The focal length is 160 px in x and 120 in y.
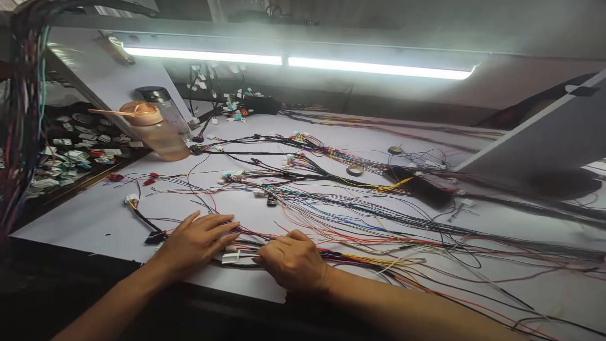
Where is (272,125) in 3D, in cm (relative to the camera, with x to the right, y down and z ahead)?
(-13.2, -25.8, 68.0)

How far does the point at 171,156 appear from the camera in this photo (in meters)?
0.452

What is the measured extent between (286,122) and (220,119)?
300mm

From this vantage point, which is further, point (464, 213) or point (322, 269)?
point (464, 213)

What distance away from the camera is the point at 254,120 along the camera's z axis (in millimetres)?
708

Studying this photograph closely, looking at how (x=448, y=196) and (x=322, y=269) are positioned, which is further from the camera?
(x=448, y=196)

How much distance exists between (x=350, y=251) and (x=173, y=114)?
0.664m

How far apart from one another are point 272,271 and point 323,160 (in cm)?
38.0

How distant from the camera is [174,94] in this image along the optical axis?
53.4 cm

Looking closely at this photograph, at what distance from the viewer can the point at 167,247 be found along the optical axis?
0.220 metres

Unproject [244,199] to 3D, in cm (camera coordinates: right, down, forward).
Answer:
(-19.9, 13.0, 53.0)

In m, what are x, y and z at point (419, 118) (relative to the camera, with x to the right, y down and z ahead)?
(1.063, -0.639, 1.500)

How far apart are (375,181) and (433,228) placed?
0.175 m

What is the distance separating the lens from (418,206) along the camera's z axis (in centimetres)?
39.2

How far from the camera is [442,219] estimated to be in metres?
0.371

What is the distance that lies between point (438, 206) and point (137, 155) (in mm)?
865

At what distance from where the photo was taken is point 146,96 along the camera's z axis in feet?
1.326

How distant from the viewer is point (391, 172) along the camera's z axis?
0.469 metres

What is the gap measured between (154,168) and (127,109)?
0.649 feet

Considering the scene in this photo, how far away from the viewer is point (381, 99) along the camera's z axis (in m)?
1.466
